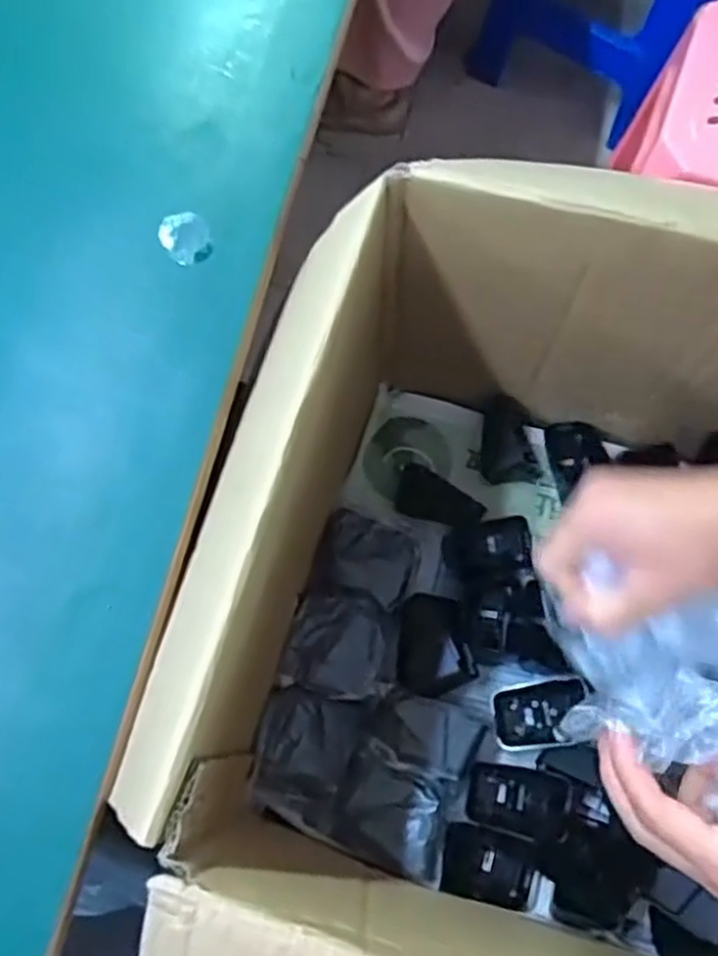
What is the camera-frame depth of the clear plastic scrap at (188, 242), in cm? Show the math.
Edges: (157, 239), (212, 239)
Actual size across the line of sight ≈ 3.5 cm
Size in the image = 212 - 157 = 55 px
Focal length ≈ 750 px
Distance = focal length * actual size / size in the image = 750 * 3.5 / 55 = 47.7 cm
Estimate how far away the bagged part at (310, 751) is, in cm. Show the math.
Edges: (330, 699), (287, 822)
Actual size across the line of sight ≈ 8.8 cm
Size in the image = sqrt((330 - 287)^2 + (822 - 699)^2) = 130 px
Distance = focal length * actual size / size in the image = 750 * 8.8 / 130 = 50.8 cm
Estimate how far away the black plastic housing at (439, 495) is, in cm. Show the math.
Edges: (396, 485), (484, 514)
Actual size across the line of sight ≈ 7.3 cm
Size in the image = sqrt((484 - 396)^2 + (514 - 485)^2) = 93 px
Distance = focal length * actual size / size in the image = 750 * 7.3 / 93 = 58.9 cm
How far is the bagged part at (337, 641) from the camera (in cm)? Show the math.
Edges: (281, 655), (396, 655)
Actual size across the line of sight ≈ 8.2 cm
Size in the image = 396 - 281 = 115 px
Distance = focal length * actual size / size in the image = 750 * 8.2 / 115 = 53.5 cm
